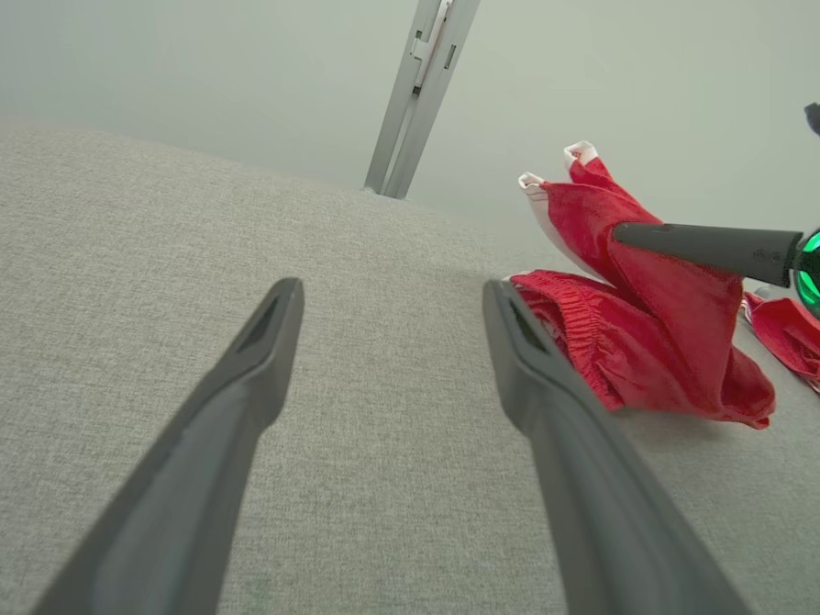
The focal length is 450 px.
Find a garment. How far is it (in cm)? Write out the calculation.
Location: (641, 324)
Endpoints: (548, 182), (734, 421)
Size in the image = sqrt((734 - 548)^2 + (421 - 182)^2) = 303 px
Actual size: about 18.1 cm
Depth = focal length * actual size / size in the image = 450 * 18.1 / 303 = 26.9 cm
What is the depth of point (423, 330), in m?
0.290
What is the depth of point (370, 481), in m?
0.200
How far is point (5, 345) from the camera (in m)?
0.199
